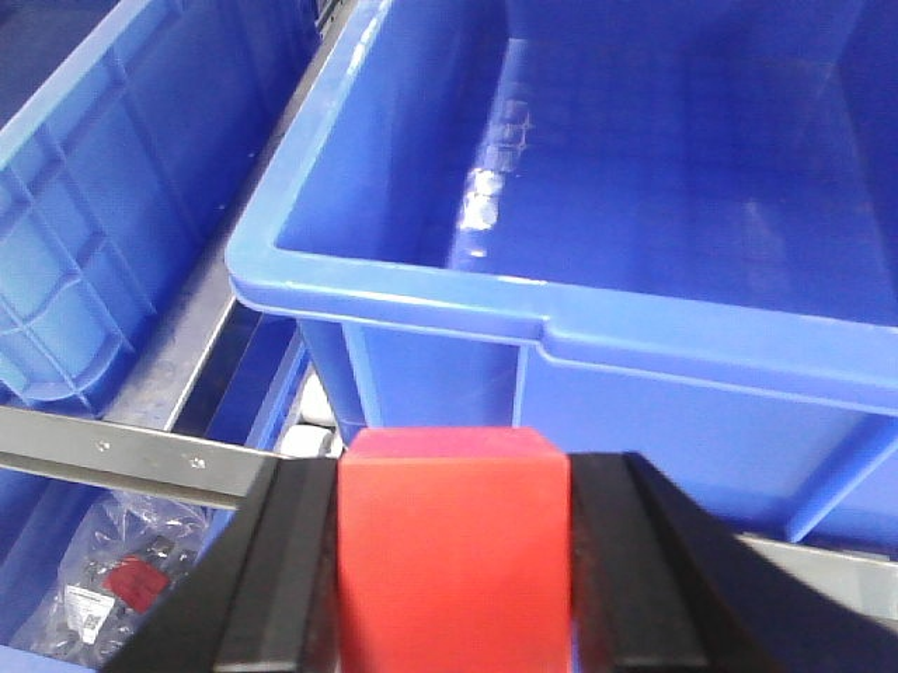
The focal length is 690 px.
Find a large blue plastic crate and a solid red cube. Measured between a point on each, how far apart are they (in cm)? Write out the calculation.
Large blue plastic crate: pixel (604, 168), depth: about 52.9 cm
Solid red cube: pixel (452, 519), depth: about 9.6 cm
Offset in the image plane: about 18.3 cm
Depth offset = 52.9 - 9.6 = 43.3 cm
Straight-line distance = sqrt(offset in the image plane^2 + depth offset^2) = sqrt(18.3^2 + 43.3^2) = 47.0 cm
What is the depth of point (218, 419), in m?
0.41
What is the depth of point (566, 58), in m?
0.63
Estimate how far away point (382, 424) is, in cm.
33.0
